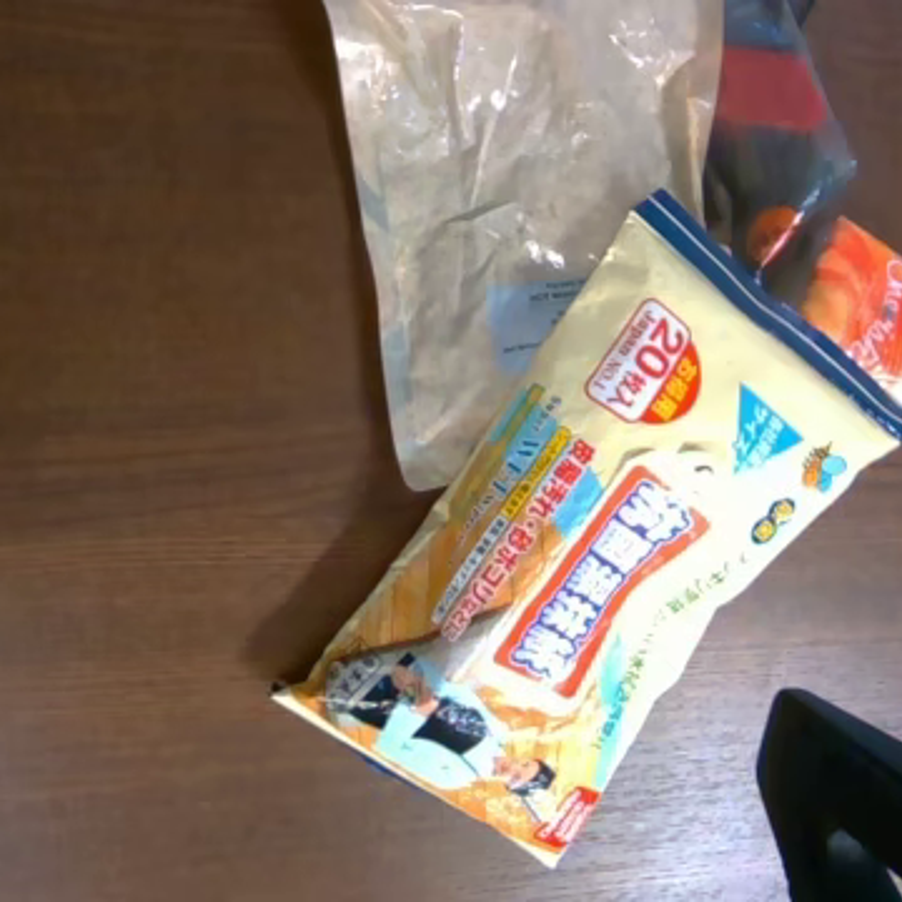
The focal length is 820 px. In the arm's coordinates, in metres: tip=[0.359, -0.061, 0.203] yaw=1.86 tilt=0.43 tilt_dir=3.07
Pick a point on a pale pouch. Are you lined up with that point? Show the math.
Pale pouch: at (524, 101)
Spot straight below the gripper: (271, 512)
Gap right in the image ~ 0.087 m
Gap up in the image ~ 0.147 m
Image right, in the arm's axes = (cos(yaw), sin(yaw)) = (cos(1.86), sin(1.86)) = (-0.285, 0.958)
Image up, in the arm's axes = (-sin(yaw), cos(yaw)) = (-0.958, -0.285)
Move = gap right * image right + gap up * image up = 0.087 * (-0.285, 0.958) + 0.147 * (-0.958, -0.285) = (-0.166, 0.041) m
Target = tip + move = (0.359, -0.061) + (-0.166, 0.041) = (0.193, -0.020) m
Distance to move = sqrt((-0.166)**2 + 0.041**2) = 0.171 m
Lined up (within 0.02 m)? 0.171 >= 0.02, so no
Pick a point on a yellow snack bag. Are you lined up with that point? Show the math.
Yellow snack bag: at (692, 427)
Spot straight below the gripper: (271, 512)
Gap right in the image ~ 0.138 m
Gap up in the image ~ 0.034 m
Image right, in the arm's axes = (cos(yaw), sin(yaw)) = (cos(1.86), sin(1.86)) = (-0.285, 0.958)
Image up, in the arm's axes = (-sin(yaw), cos(yaw)) = (-0.958, -0.285)
Move = gap right * image right + gap up * image up = 0.138 * (-0.285, 0.958) + 0.034 * (-0.958, -0.285) = (-0.072, 0.123) m
Target = tip + move = (0.359, -0.061) + (-0.072, 0.123) = (0.287, 0.062) m
Distance to move = sqrt((-0.072)**2 + 0.123**2) = 0.143 m
Lined up (within 0.02 m)? 0.143 >= 0.02, so no
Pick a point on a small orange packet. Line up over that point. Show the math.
Small orange packet: at (880, 309)
Spot straight below the gripper: (271, 512)
Gap right in the image ~ 0.231 m
Gap up in the image ~ 0.078 m
Image right, in the arm's axes = (cos(yaw), sin(yaw)) = (cos(1.86), sin(1.86)) = (-0.285, 0.958)
Image up, in the arm's axes = (-sin(yaw), cos(yaw)) = (-0.958, -0.285)
Move = gap right * image right + gap up * image up = 0.231 * (-0.285, 0.958) + 0.078 * (-0.958, -0.285) = (-0.141, 0.199) m
Target = tip + move = (0.359, -0.061) + (-0.141, 0.199) = (0.218, 0.138) m
Distance to move = sqrt((-0.141)**2 + 0.199**2) = 0.244 m
Lined up before the move (within 0.02 m)? 0.244 >= 0.02, so no
